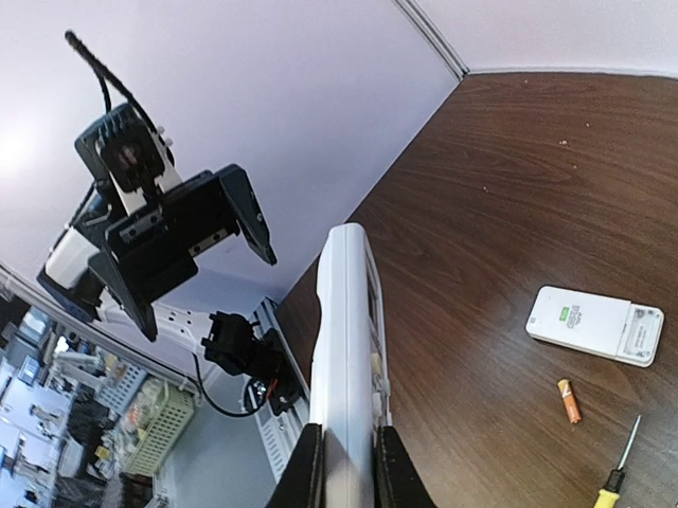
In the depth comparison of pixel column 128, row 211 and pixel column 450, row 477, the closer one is pixel column 128, row 211.
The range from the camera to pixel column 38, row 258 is 554 mm.
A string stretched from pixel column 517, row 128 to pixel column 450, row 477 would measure 516 mm.
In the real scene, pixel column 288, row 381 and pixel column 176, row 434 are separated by 425 mm, point to point.
